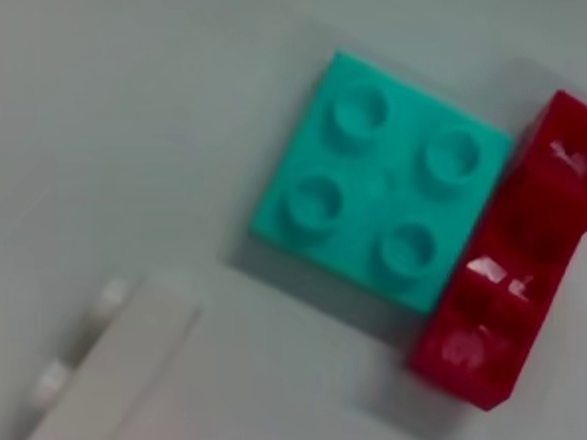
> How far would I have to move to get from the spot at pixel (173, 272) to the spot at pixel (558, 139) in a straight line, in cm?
6.4 centimetres
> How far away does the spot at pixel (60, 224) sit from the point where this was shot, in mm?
191 millimetres
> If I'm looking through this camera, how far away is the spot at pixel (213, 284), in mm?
192 millimetres
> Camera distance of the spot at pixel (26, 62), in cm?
19.4 centimetres
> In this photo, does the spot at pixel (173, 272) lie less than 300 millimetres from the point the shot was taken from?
Yep
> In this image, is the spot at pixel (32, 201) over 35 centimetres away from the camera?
Nope
